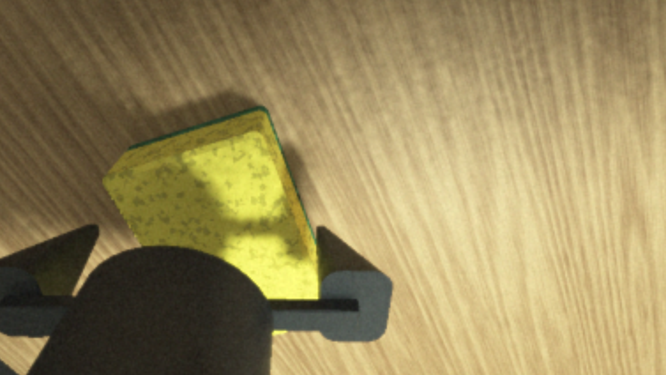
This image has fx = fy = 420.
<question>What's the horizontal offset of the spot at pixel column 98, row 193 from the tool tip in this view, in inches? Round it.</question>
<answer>Left 2 inches</answer>
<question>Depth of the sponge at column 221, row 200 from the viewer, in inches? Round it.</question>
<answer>7 inches</answer>
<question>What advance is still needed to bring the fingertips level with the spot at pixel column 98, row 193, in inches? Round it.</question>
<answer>1 inch</answer>
